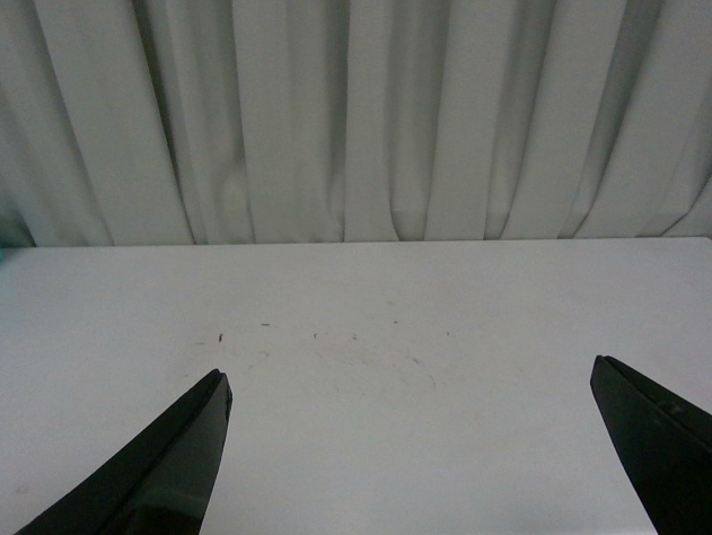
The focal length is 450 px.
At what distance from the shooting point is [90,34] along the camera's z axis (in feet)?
1.64

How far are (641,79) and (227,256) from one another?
0.60m

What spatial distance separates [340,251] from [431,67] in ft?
0.96

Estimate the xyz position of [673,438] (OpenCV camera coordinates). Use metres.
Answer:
(0.054, 0.029, 0.076)

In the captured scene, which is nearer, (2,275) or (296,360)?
(296,360)

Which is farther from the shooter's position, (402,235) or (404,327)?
(402,235)

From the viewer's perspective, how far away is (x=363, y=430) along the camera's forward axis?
40.1cm

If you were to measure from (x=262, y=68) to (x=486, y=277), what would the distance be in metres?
0.40

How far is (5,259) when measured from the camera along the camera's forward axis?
0.70 m

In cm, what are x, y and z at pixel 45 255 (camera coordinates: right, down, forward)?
(-49.4, -1.9, 70.8)

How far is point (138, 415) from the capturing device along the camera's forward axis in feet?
1.37

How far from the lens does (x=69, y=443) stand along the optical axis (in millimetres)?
393

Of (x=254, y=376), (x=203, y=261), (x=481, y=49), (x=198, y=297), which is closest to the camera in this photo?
(x=254, y=376)

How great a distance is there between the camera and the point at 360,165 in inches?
23.49

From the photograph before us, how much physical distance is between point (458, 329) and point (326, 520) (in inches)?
10.65

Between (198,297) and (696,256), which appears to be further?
(696,256)

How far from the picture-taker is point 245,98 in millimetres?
543

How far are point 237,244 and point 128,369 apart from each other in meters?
0.28

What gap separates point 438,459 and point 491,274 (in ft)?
1.10

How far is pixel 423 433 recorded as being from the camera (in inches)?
15.68

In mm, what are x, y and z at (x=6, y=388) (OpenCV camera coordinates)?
(-355, 123, 450)

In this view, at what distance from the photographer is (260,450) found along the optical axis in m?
0.38

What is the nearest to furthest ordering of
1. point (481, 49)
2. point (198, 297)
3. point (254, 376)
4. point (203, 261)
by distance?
point (254, 376) < point (481, 49) < point (198, 297) < point (203, 261)
